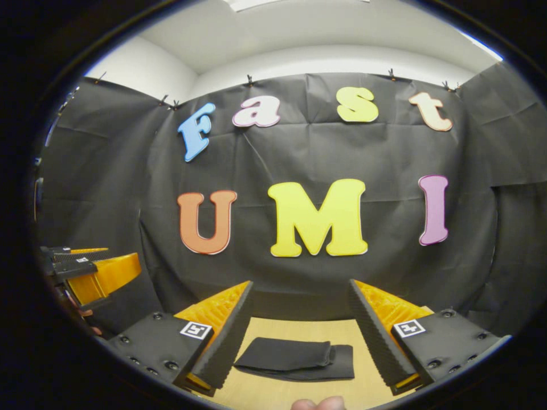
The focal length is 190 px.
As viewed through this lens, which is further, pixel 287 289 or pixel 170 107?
pixel 170 107

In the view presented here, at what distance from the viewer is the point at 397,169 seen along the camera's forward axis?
1.819ft

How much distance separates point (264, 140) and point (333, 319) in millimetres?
876

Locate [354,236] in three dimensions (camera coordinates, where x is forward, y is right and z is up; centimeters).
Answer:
(56.3, 27.4, -12.1)

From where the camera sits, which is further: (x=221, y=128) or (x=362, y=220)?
(x=221, y=128)

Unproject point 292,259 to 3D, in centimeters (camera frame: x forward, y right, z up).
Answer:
(61.0, 6.4, -21.8)

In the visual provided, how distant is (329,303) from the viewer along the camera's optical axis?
1.873ft

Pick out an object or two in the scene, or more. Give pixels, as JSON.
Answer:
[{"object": "folded jeans", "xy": [294, 359]}, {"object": "wooden table", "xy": [276, 393]}]

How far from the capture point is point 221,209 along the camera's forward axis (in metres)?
0.702

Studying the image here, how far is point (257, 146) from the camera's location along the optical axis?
0.692 m

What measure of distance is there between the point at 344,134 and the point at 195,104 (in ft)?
2.600

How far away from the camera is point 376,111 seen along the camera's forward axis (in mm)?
598

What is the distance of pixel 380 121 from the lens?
596 mm

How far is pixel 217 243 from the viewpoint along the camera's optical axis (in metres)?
0.689

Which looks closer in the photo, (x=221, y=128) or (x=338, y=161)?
(x=338, y=161)

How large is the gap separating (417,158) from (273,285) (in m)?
0.808

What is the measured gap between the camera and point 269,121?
27.60 inches

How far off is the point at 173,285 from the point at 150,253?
0.641 ft
